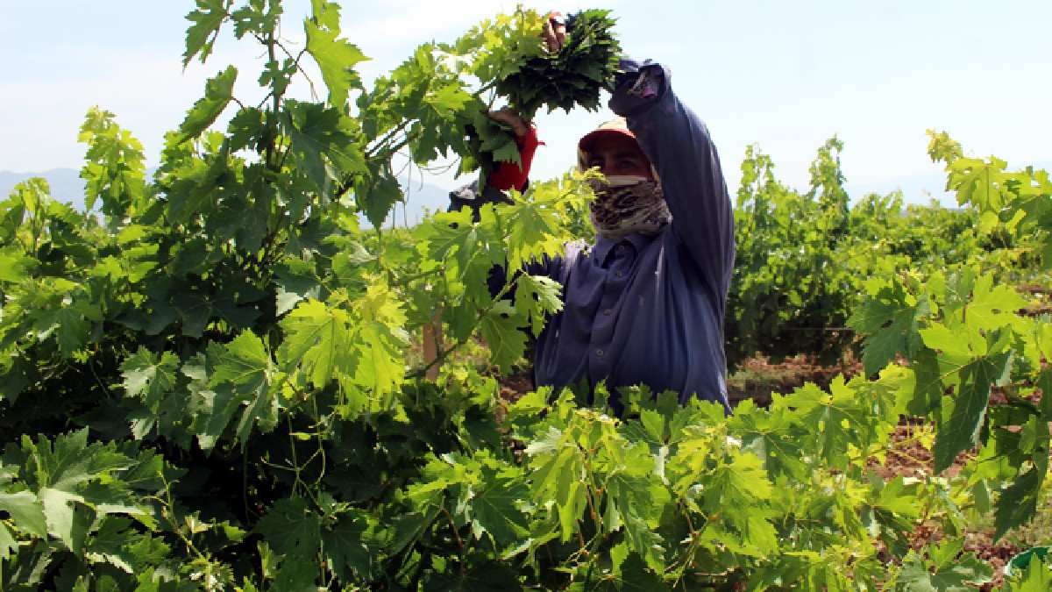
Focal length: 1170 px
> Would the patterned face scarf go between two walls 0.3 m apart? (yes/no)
Yes.
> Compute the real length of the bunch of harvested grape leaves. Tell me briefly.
close to 0.25 m
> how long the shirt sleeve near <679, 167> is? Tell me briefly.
Best guess, 0.56 m.
